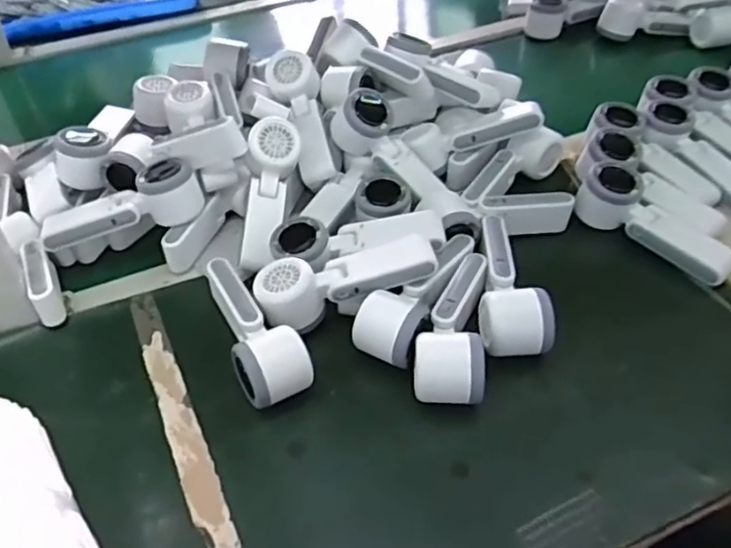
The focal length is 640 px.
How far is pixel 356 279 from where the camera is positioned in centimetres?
57.3

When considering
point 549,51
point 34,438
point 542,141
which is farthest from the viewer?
point 549,51

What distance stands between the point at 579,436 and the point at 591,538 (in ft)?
0.307

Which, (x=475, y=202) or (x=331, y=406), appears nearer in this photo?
(x=331, y=406)

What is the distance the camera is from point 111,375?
1.871 feet

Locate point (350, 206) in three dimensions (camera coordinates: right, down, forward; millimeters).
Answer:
(-17, -74, 696)

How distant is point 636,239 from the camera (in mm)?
673

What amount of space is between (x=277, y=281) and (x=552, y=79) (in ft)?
2.366

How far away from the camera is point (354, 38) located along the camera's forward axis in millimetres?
777

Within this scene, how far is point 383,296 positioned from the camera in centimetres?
56.6

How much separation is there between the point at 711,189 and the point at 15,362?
738 mm

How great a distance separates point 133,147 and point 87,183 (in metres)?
0.066

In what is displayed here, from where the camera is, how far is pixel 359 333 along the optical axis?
1.831 ft

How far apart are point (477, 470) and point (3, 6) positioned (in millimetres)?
1169

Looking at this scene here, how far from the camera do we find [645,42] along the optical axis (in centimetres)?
103.2

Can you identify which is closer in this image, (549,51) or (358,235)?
(358,235)

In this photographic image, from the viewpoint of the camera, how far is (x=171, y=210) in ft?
2.148

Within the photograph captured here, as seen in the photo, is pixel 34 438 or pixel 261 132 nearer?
pixel 34 438

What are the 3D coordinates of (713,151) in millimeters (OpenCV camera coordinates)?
(394, -139, 747)

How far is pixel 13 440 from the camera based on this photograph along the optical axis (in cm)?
47.8

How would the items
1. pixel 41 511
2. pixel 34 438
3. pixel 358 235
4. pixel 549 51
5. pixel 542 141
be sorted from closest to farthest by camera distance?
pixel 41 511 → pixel 34 438 → pixel 358 235 → pixel 542 141 → pixel 549 51

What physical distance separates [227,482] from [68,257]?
0.336 metres

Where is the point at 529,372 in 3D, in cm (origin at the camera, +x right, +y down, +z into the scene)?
(14.6, 8.9, 58.1)
